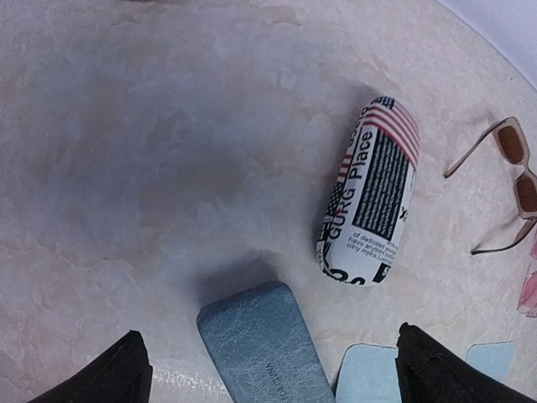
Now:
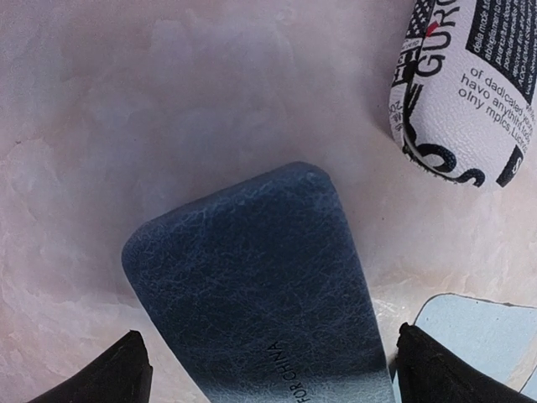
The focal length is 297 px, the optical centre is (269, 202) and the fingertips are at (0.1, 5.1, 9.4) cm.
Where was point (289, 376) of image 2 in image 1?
[277, 382]
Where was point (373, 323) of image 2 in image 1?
[315, 351]
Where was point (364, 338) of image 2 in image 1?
[311, 359]
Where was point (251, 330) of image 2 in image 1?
[258, 356]
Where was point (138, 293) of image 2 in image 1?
[206, 341]
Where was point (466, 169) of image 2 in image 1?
[354, 277]
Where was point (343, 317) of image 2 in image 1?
[300, 348]
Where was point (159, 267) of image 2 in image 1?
[218, 328]
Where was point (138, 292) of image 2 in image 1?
[206, 340]
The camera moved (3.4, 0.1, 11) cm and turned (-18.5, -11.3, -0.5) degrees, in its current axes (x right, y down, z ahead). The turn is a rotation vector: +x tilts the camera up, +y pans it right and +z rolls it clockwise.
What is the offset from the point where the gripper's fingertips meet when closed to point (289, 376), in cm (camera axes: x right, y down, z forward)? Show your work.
Same point in image 1: (277, 382)
Lens distortion: too large to triangulate
Depth by eye: about 8.5 cm
Right of the camera: about 0.7 cm
Down from the camera: about 5.7 cm
From the fingertips = (right, down, depth) - fingertips = (0.7, 5.7, 8.5) - (0.1, 5.1, 9.4) = (0.6, 0.6, -0.9) cm
Is that point where the fingertips would close? yes
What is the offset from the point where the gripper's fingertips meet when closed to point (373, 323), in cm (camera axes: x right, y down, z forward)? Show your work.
Same point in image 1: (315, 351)
Lens distortion: too large to triangulate
Depth by eye: about 8.3 cm
Right of the camera: about 3.3 cm
Down from the camera: about 3.8 cm
From the fingertips = (right, down, depth) - fingertips = (3.3, 3.8, 8.3) - (0.1, 5.1, 9.4) = (3.2, -1.3, -1.1) cm
Is that point where the fingertips would close? maybe
